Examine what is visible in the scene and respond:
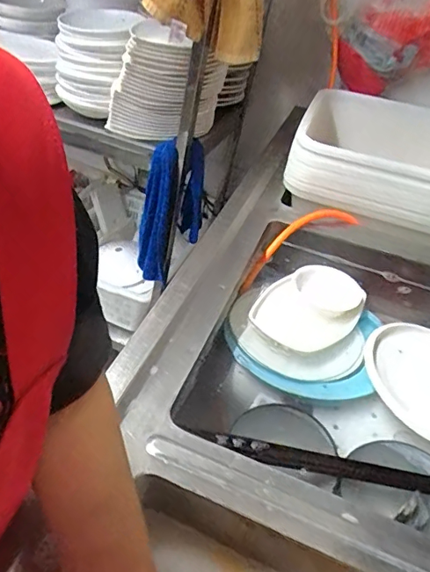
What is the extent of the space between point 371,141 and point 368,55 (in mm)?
222

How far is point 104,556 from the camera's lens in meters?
0.387

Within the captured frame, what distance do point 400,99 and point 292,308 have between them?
715 mm

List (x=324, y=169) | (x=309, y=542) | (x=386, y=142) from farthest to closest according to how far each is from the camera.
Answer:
(x=386, y=142)
(x=324, y=169)
(x=309, y=542)

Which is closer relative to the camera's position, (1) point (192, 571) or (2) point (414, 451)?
(1) point (192, 571)

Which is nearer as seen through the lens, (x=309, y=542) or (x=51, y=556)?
(x=51, y=556)

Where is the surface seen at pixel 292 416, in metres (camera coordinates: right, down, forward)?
(0.097, 0.168, 0.652)

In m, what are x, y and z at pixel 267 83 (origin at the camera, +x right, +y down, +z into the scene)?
(0.157, -0.616, 1.486)

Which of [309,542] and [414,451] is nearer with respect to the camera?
[309,542]

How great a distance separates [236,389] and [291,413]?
95 millimetres

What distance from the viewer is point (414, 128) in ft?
3.973

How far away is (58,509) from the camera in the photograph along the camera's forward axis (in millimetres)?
392

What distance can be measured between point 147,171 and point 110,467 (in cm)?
86.0

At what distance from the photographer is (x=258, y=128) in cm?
157.6

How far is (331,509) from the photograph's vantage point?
51.5cm

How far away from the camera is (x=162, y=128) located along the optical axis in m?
1.092

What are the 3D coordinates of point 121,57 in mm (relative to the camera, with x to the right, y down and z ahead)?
(-204, -499, 1032)

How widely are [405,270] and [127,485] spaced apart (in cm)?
68.0

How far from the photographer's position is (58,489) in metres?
0.397

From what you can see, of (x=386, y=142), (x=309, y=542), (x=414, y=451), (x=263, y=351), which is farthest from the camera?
(x=386, y=142)

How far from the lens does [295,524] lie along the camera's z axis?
0.495 meters

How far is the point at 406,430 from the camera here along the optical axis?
2.184 feet

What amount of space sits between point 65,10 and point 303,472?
1332mm
